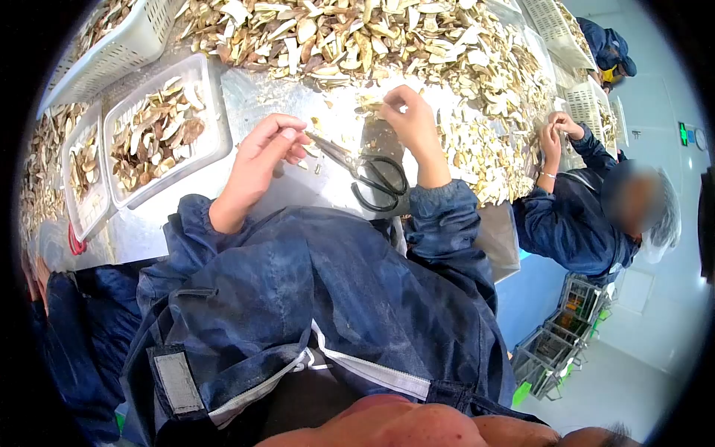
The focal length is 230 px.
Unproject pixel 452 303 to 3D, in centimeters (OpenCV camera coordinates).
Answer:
(9.1, 8.8, 23.3)

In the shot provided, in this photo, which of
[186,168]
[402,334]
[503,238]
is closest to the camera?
[402,334]

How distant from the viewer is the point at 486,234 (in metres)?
0.811

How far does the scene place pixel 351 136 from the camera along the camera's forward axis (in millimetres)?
379

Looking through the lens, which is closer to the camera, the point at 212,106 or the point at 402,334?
the point at 402,334

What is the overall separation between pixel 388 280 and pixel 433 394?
0.412ft

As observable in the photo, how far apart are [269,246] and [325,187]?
20.9cm

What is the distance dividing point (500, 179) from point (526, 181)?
15.2 centimetres

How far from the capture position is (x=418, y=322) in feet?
0.663

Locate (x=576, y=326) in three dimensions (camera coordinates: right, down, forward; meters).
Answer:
(3.002, 1.480, 2.055)

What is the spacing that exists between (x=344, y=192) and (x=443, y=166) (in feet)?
0.565

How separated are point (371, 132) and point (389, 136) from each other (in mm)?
36

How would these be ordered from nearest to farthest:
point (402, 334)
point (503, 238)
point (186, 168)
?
point (402, 334) → point (186, 168) → point (503, 238)

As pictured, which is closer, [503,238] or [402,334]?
[402,334]

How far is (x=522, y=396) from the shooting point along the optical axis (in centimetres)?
165.6

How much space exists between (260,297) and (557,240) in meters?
0.708

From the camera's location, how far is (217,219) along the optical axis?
23.8cm

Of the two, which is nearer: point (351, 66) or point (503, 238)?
point (351, 66)

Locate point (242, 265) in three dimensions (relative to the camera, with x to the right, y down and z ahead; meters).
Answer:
(-0.119, 0.038, 0.187)

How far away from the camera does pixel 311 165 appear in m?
0.364

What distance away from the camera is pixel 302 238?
19.7 centimetres

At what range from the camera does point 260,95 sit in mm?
308

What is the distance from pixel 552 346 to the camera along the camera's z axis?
2029 mm
